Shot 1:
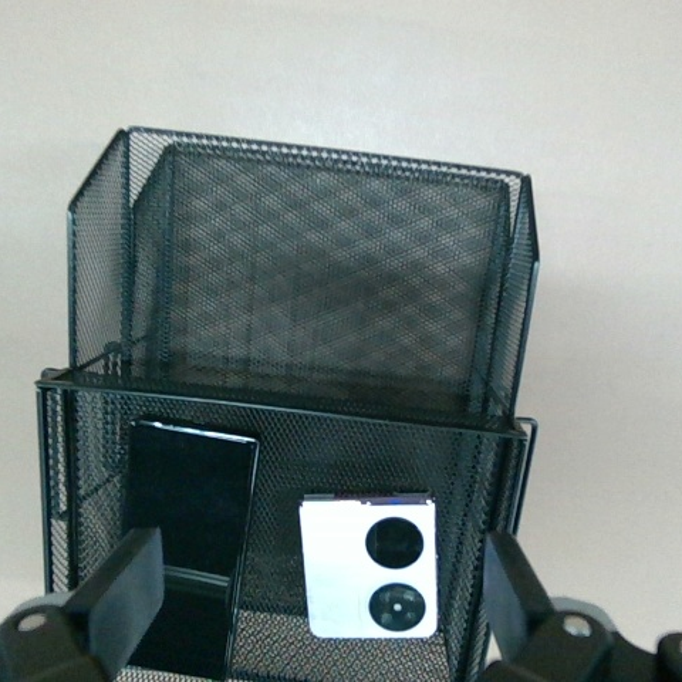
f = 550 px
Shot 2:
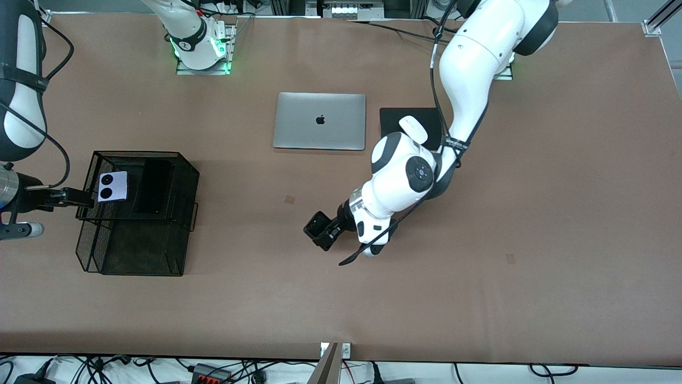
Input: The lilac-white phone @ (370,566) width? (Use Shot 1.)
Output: Approximately 74 millimetres.
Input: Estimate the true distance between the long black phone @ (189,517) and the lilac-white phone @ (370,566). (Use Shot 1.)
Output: Approximately 103 millimetres.
